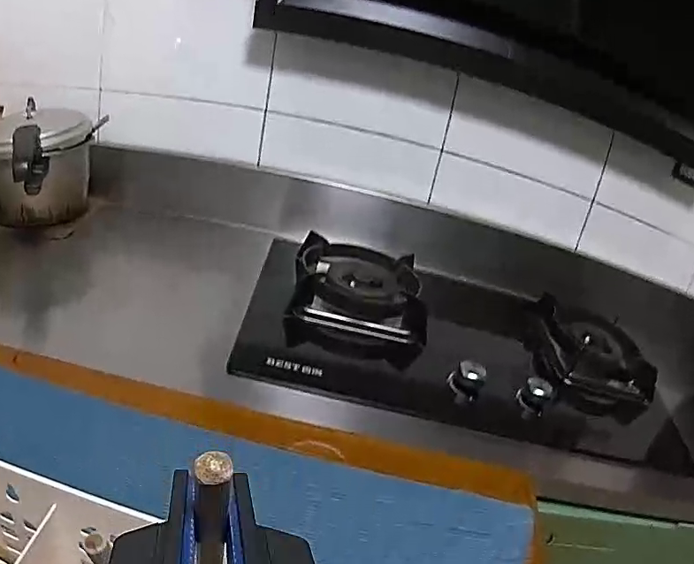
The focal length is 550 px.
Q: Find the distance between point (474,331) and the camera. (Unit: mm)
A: 890 millimeters.
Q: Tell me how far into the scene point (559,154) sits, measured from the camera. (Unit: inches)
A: Estimated at 39 inches.
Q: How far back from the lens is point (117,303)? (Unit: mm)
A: Close to 711 millimeters.
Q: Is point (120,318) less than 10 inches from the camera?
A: No
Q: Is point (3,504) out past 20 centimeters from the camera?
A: Yes
